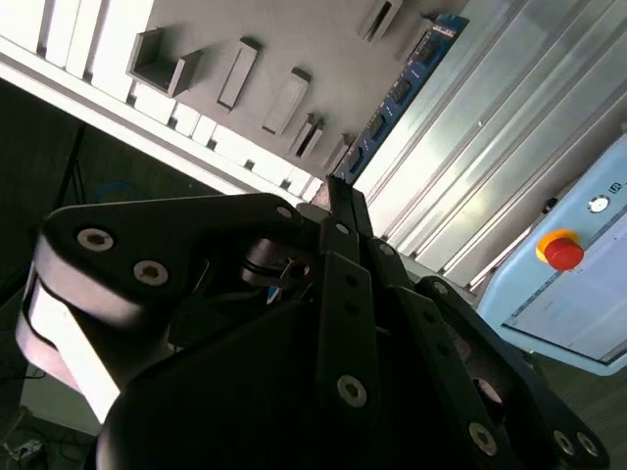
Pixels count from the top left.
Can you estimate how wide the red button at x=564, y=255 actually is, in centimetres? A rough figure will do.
3 centimetres
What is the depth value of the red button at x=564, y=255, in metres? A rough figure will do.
0.34 metres
